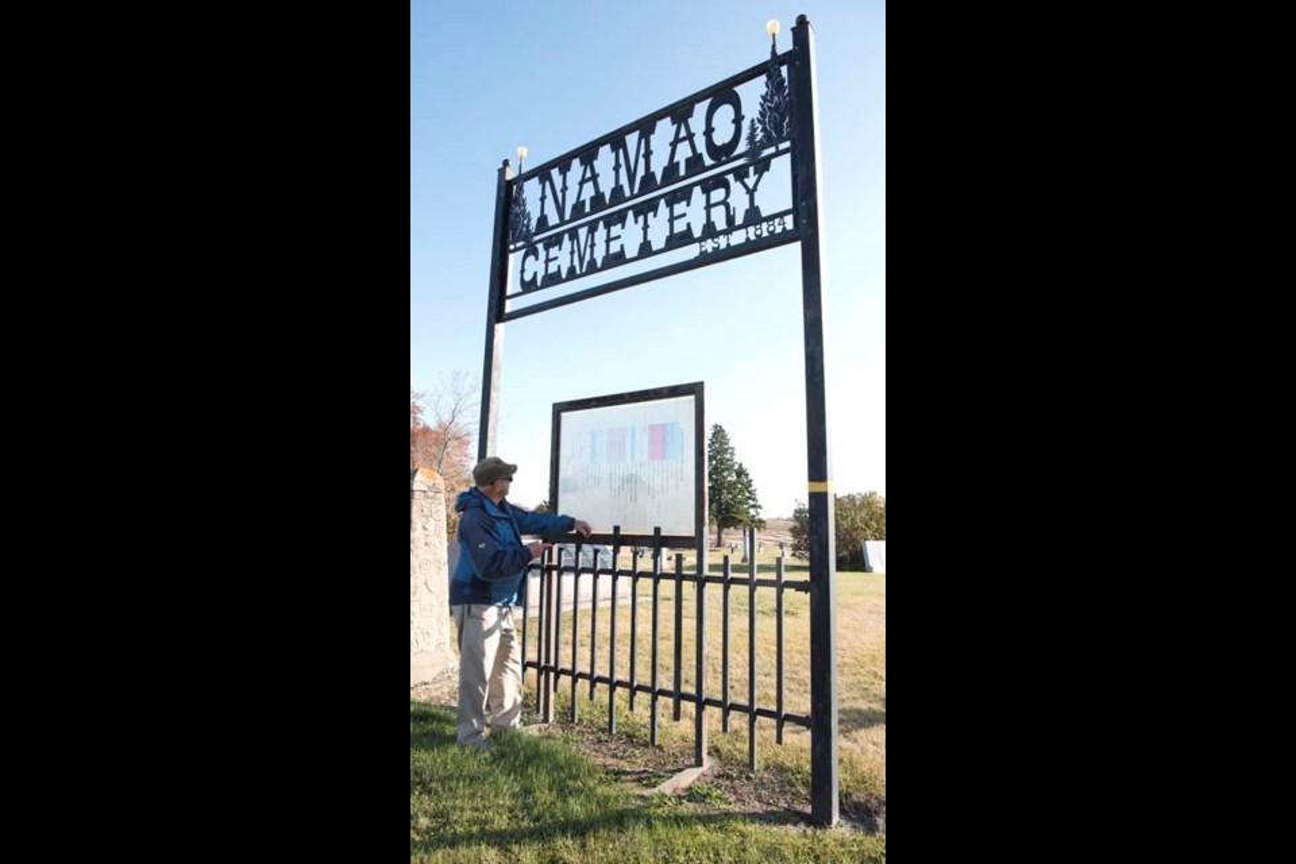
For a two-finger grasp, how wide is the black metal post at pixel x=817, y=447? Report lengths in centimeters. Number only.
9

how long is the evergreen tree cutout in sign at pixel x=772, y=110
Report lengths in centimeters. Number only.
56

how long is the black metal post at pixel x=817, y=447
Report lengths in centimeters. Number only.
369

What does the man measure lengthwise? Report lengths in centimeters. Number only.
163

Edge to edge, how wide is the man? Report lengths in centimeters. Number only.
42

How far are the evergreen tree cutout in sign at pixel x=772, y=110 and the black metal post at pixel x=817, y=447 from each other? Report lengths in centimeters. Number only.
175

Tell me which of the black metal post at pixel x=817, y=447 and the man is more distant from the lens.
man

